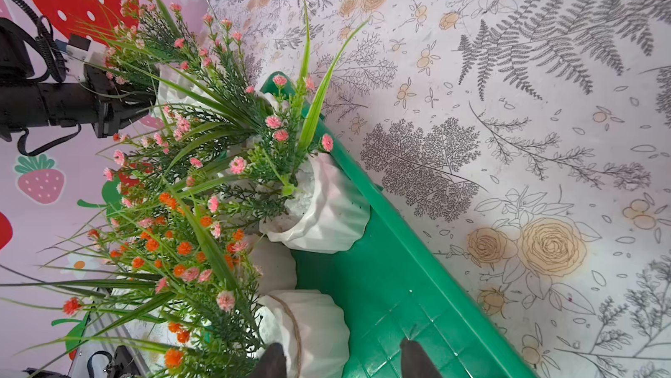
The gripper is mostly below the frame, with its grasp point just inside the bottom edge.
Determine if the end effector, advanced 7 centimeters along its pointing direction, would still be short of the green storage box at pixel [397, 295].

yes

Would you say the green storage box at pixel [397, 295] is left or right of the gripper?

right

Where does the white pot at pixel [333, 221] sit laterally compared with the fingertips (centimeters)?

left: 0.8

Compute the depth of the white pot at pixel [333, 221] in camera coordinates. I need it in centimeters.

24.5

